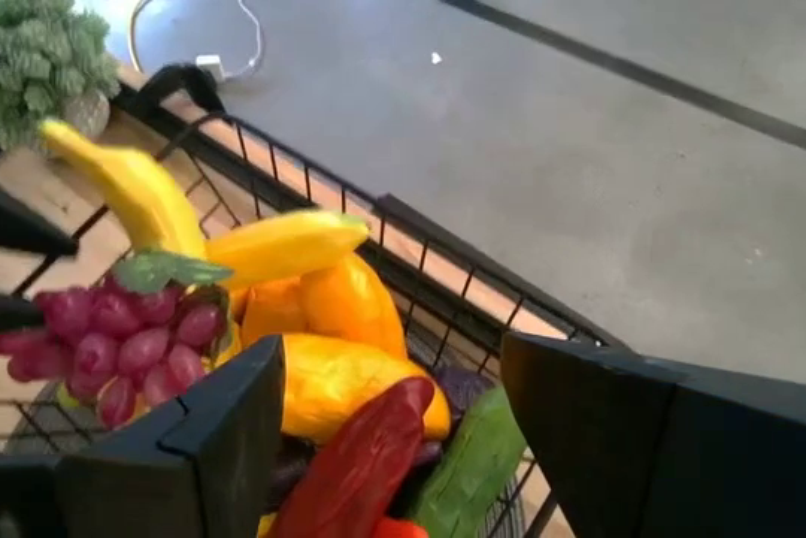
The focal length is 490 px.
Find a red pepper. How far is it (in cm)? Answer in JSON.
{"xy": [336, 502], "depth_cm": 21.9}
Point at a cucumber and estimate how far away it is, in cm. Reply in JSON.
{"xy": [476, 470], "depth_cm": 23.7}
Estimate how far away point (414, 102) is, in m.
1.56
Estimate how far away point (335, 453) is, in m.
0.23
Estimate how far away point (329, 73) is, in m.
1.66
